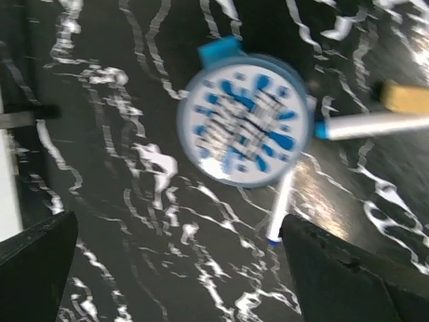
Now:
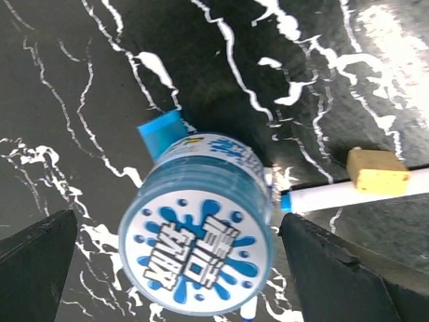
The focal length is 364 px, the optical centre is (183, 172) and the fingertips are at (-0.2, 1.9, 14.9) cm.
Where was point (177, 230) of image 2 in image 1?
[231, 102]
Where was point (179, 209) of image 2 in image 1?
[235, 83]
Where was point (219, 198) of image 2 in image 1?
[270, 74]
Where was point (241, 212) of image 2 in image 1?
[288, 88]
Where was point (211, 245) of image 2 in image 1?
[259, 118]
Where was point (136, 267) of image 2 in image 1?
[191, 136]
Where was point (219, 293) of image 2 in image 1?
[259, 165]
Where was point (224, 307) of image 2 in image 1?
[262, 178]
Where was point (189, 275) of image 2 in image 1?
[236, 146]
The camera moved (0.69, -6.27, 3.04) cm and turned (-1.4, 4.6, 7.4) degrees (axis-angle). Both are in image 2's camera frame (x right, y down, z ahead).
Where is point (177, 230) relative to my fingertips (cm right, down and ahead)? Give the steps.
Same point in image 1: (231, 102)
Lens distortion: small
Without the rotation = (231, 102) rotated by (1.4, -4.6, -7.4) degrees = (192, 90)
Disparity in y = 90 − 230 = -140 px
Pixels from centre = 90 − 172 = -82 px
Depth = (focal length × move down − pixels from centre × move ahead) ÷ disparity = (364 × (-6.27) − (-82) × 3.04) ÷ (-140) = (-2282.28 − (-249.28)) ÷ (-140) = -2033 ÷ (-140) = 14.5 cm
Right of the camera = (x − centre x) × depth ÷ focal length = (177 − 183) × 14.5 ÷ 364 = -0.2 cm
Down from the camera = (y − centre y) × depth ÷ focal length = (230 − 172) × 14.5 ÷ 364 = 2.3 cm
From the fingertips = (right, down, depth) − fingertips = (-0.2, 2.3, 14.5) − (-0.2, 1.9, 14.9) = (0.0, 0.4, -0.4) cm
Is that point where the fingertips would close? yes
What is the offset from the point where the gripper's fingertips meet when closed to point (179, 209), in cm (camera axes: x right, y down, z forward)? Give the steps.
Same point in image 1: (235, 83)
Lens distortion: small
Without the rotation = (235, 83) rotated by (1.4, -4.6, -7.4) degrees = (193, 70)
Disparity in y = 70 − 209 = -139 px
Pixels from centre = 70 − 172 = -102 px
Depth = (focal length × move down − pixels from centre × move ahead) ÷ disparity = (364 × (-6.27) − (-102) × 3.04) ÷ (-139) = (-2282.28 − (-310.08)) ÷ (-139) = -1972.2 ÷ (-139) = 14.2 cm
Right of the camera = (x − centre x) × depth ÷ focal length = (179 − 183) × 14.2 ÷ 364 = -0.2 cm
Down from the camera = (y − centre y) × depth ÷ focal length = (209 − 172) × 14.2 ÷ 364 = 1.4 cm
From the fingertips = (right, down, depth) − fingertips = (-0.2, 1.4, 14.2) − (-0.2, 1.9, 14.9) = (0.0, -0.5, -0.7) cm
Is that point where the fingertips would close? yes
